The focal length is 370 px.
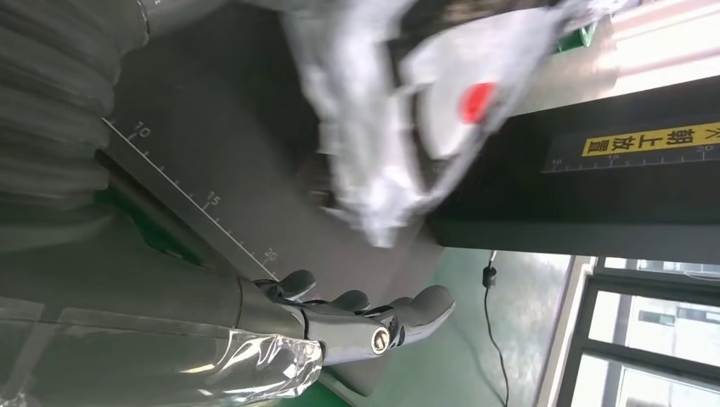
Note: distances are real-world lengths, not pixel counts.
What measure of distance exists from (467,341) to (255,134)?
365 millimetres

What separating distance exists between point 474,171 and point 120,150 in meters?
0.283

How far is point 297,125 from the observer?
24.8 centimetres

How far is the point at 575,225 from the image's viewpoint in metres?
0.249

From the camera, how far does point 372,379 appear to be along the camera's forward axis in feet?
0.988

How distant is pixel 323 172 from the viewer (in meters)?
0.262

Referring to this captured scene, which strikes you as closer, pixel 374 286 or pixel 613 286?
pixel 374 286

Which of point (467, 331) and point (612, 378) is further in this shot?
point (612, 378)

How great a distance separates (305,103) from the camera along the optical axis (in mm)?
252

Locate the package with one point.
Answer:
(407, 119)

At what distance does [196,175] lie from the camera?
201 mm

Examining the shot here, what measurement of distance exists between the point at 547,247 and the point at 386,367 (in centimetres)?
16.7

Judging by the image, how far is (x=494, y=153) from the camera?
0.349 metres

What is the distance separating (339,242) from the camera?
0.889 feet

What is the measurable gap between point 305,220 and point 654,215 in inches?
8.62

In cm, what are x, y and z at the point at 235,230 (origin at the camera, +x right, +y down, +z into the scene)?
(-7.3, 1.3, 21.7)

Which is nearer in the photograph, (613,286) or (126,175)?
(126,175)

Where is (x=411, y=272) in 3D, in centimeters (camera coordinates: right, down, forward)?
(4.7, 5.8, 32.9)
